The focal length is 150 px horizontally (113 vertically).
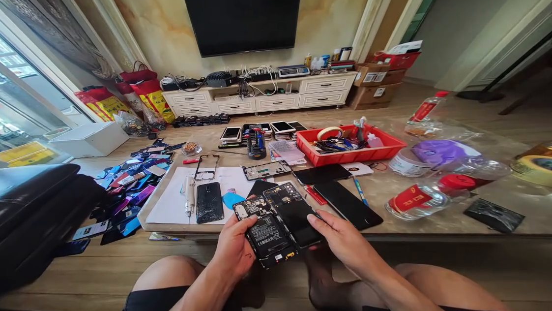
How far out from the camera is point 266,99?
178.1cm

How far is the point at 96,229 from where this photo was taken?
0.663 metres

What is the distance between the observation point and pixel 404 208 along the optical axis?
1.398 feet

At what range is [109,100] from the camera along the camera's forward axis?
1278mm

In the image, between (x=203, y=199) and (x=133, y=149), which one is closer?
(x=203, y=199)

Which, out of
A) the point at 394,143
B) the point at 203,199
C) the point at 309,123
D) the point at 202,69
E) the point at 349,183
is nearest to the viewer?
the point at 203,199

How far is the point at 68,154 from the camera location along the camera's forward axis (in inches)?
44.91

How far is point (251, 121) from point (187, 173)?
4.643 feet

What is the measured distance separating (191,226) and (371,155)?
641 millimetres

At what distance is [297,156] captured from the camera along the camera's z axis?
60.5 cm

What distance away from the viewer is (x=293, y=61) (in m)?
1.702

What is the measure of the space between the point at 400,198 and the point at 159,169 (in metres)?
1.239

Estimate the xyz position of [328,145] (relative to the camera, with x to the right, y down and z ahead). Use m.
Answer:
(0.203, -0.056, 0.684)

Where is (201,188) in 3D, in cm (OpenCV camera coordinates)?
(-24.8, 14.5, 47.1)

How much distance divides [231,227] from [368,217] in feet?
1.564

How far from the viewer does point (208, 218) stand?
386 millimetres

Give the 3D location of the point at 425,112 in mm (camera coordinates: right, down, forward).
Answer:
(637, -251, 836)

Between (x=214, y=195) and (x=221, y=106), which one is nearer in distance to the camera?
(x=214, y=195)

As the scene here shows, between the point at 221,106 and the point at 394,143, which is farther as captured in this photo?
the point at 221,106

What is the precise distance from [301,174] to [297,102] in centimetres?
149.7

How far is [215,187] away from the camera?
1.567 feet

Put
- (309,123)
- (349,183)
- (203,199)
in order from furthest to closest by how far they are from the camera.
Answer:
(309,123)
(349,183)
(203,199)

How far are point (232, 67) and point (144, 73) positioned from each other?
0.946 metres
